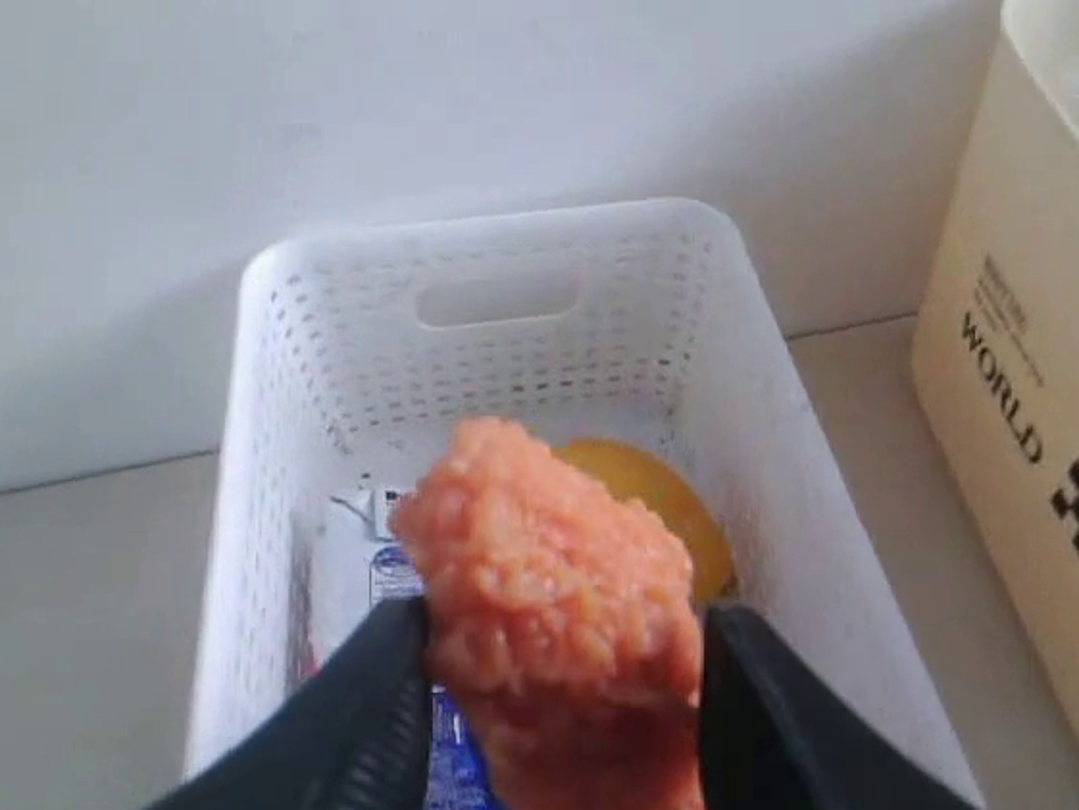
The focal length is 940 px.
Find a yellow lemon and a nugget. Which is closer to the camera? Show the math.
Yellow lemon: at (631, 472), depth ≈ 27.3 cm
Nugget: at (558, 585), depth ≈ 11.0 cm
Comparison: 11.0 < 27.3
Closer: nugget
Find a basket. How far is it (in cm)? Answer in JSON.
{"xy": [604, 318], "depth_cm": 31.9}
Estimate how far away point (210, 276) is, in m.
0.282
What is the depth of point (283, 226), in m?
0.276
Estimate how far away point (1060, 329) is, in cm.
24.1
